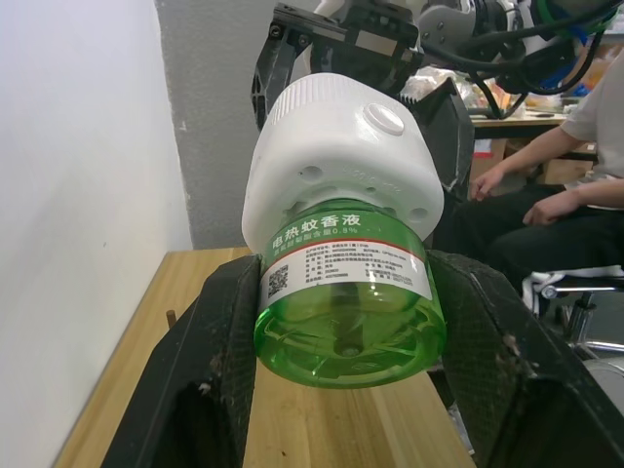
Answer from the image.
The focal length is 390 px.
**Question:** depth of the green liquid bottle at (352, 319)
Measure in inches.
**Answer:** ~2.8 in

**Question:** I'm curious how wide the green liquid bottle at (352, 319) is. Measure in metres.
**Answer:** ~0.034 m

